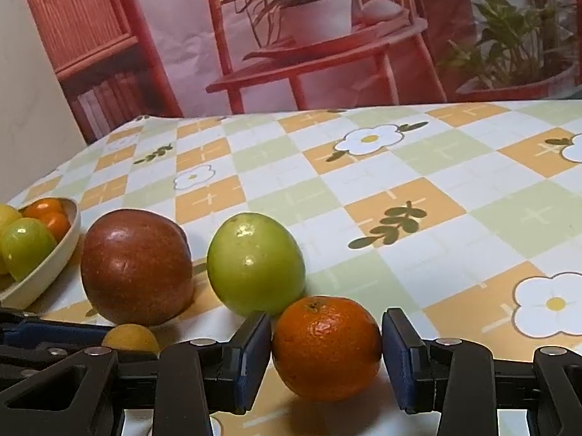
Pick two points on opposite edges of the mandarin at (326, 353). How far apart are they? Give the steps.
Real span: about 3.3 cm
Endpoints: (326, 296), (326, 401)
Span in pixels = 401 - 296 = 105 px
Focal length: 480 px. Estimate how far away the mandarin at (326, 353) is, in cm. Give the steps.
Distance from the camera = focal length * real span / span in pixels = 480 * 3.3 / 105 = 15.1 cm
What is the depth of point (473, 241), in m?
0.229
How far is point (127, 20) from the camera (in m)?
0.785
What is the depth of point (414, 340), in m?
0.116
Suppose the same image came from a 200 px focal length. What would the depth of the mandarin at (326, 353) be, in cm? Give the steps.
Distance from the camera = focal length * real span / span in pixels = 200 * 3.3 / 105 = 6.3 cm
